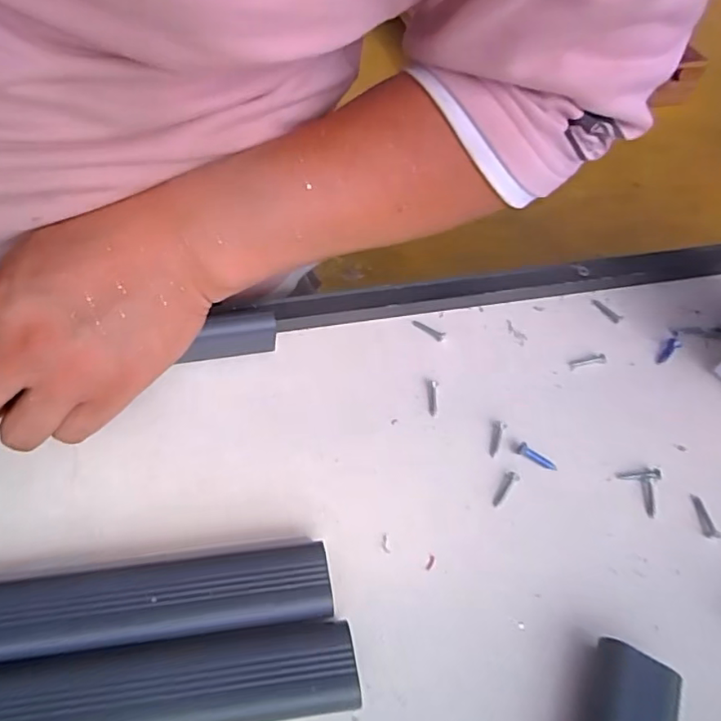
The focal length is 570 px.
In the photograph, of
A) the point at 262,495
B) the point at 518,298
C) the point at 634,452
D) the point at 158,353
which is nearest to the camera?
the point at 158,353

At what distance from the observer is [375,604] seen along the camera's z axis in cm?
25.6

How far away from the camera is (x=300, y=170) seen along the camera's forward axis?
25.3cm

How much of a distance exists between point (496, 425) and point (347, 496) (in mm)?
87

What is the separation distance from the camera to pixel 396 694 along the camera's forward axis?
24.0 centimetres

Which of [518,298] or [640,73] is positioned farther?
[518,298]

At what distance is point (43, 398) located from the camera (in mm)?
226

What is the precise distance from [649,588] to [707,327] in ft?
0.57

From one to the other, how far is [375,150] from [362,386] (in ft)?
0.40

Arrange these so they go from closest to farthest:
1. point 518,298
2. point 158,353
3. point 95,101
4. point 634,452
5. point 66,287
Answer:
point 95,101 → point 66,287 → point 158,353 → point 634,452 → point 518,298

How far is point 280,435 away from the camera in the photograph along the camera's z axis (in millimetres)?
292

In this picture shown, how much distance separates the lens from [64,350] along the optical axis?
21.9 cm

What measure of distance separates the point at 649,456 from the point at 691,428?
3.3 cm

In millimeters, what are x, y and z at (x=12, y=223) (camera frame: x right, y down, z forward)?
(-155, -61, 231)

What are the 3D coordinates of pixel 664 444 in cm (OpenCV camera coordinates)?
(15.0, 4.0, 32.3)

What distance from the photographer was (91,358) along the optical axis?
0.23 m

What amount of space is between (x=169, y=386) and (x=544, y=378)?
0.666 ft

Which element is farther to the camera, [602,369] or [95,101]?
[602,369]

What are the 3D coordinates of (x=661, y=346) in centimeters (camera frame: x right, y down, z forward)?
(16.7, -1.1, 35.5)

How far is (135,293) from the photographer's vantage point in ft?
0.77

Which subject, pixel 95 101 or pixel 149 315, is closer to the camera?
pixel 95 101

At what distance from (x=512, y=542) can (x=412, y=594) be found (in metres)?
0.05

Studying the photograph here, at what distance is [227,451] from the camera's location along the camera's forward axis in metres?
0.28
